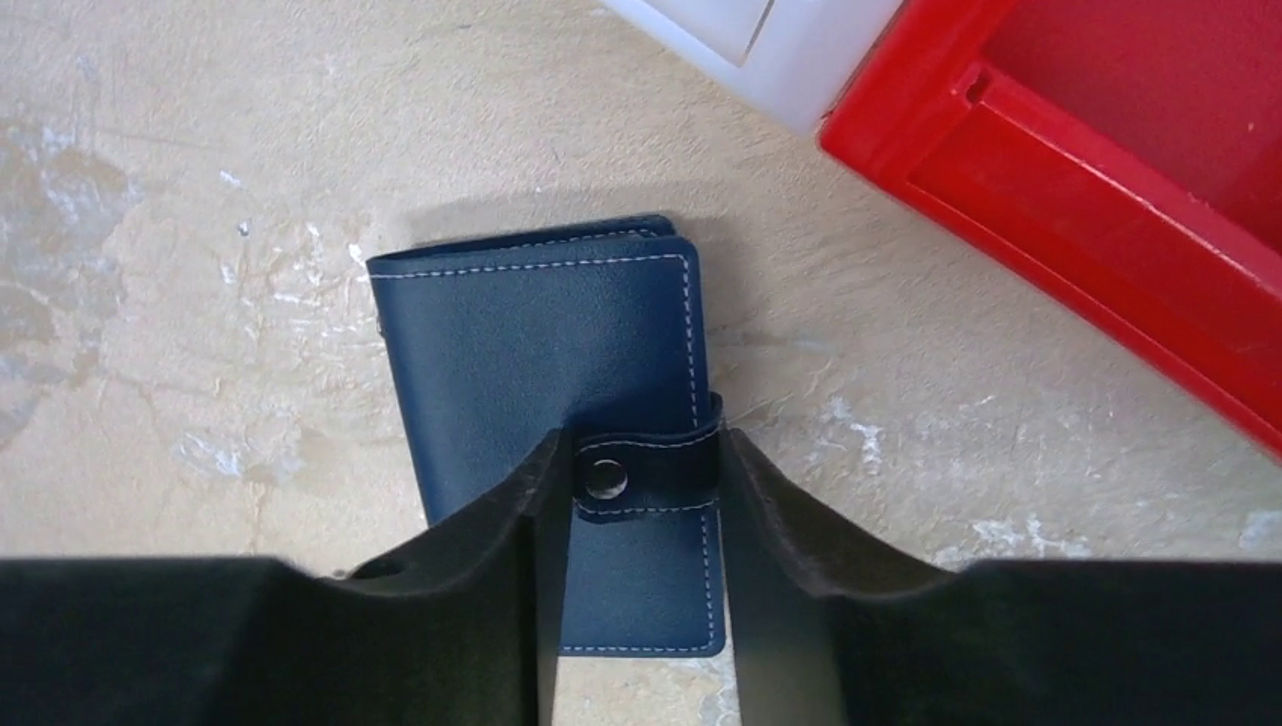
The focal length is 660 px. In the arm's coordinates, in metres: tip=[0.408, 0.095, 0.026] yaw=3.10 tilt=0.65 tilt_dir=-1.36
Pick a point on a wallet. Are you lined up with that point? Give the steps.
Wallet: at (540, 324)
Where the gripper would land if lowered vertically: (646, 440)
Offset right in the image ≈ -0.020 m
Offset up in the image ≈ 0.028 m
Image right, in the arm's axes = (cos(yaw), sin(yaw)) = (cos(3.10), sin(3.10)) = (-0.999, 0.042)
Image up, in the arm's axes = (-sin(yaw), cos(yaw)) = (-0.042, -0.999)
Move = offset right × image right + offset up × image up = -0.020 × (-0.999, 0.042) + 0.028 × (-0.042, -0.999) = (0.019, -0.029) m
New position = tip + move = (0.408, 0.095) + (0.019, -0.029) = (0.427, 0.066) m
Length of the move = √(0.019² + (-0.029)²) = 0.035 m
Lined up (within 0.02 m)? 0.035 ≥ 0.02, so no
